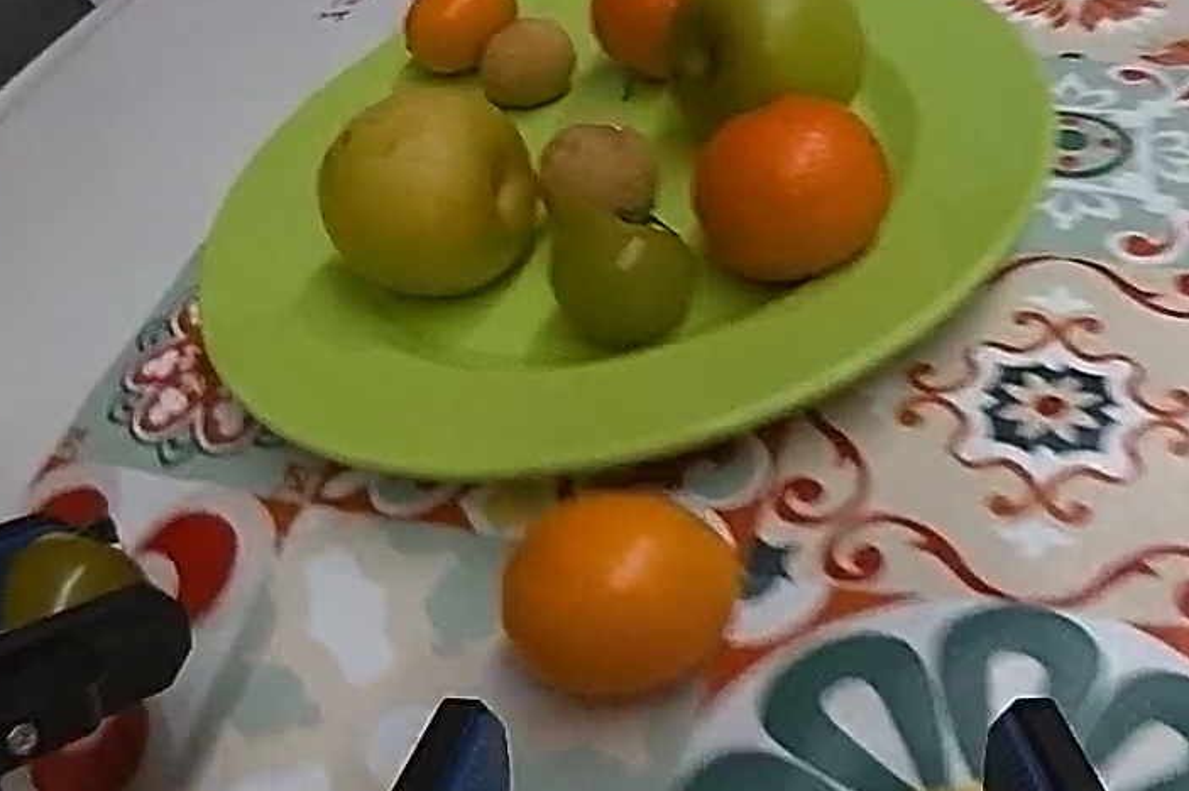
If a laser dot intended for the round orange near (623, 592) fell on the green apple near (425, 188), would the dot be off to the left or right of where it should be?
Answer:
Left
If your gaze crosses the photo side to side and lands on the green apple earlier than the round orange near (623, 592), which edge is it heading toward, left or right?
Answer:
Right
